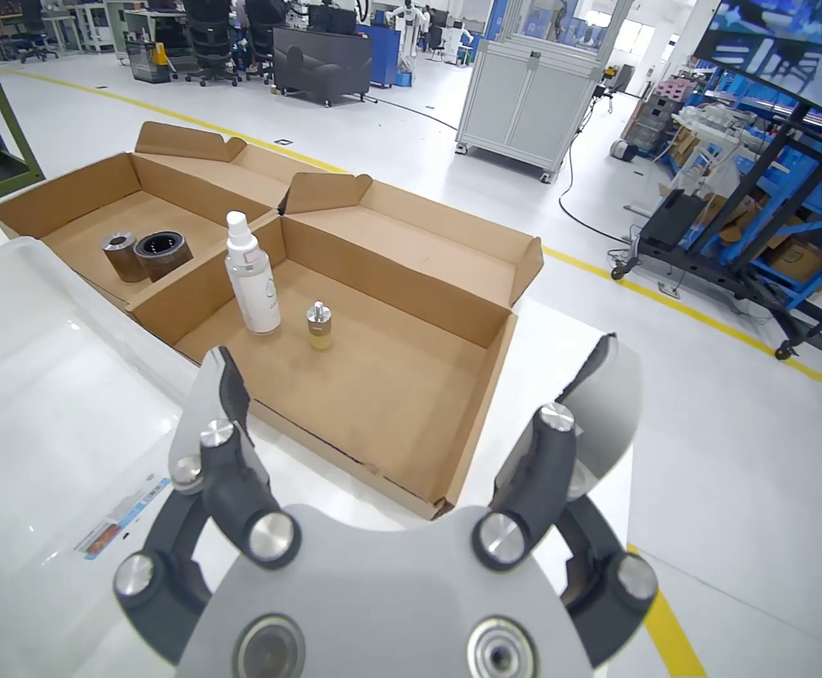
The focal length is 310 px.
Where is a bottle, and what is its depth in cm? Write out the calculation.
Pixel: (252, 282)
Edge pixels: (228, 278), (270, 266)
Size in the image = √((270 - 228)² + (278 - 266)²) = 44 px
Actual size ≈ 4.1 cm
Depth = focal length · actual size / size in the image = 310 · 4.1 / 44 = 28.9 cm
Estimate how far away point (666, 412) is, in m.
1.091
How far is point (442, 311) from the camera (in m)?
0.379
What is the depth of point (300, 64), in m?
3.003
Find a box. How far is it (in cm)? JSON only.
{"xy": [485, 386], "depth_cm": 27.7}
